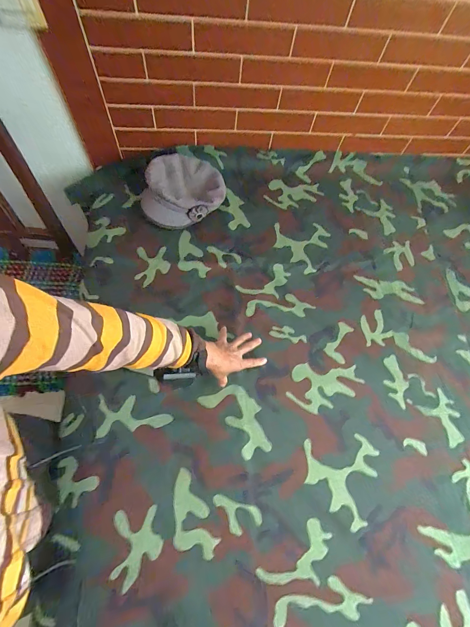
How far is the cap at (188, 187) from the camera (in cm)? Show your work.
Edges: (140, 194), (226, 194)
Physical size ≈ 24.1 cm
Apparent size = 226 − 140 = 86 px
Focal length ≈ 290 px
Distance from the camera = focal length × physical size ÷ apparent size = 290 × 24.1 ÷ 86 = 81.3 cm
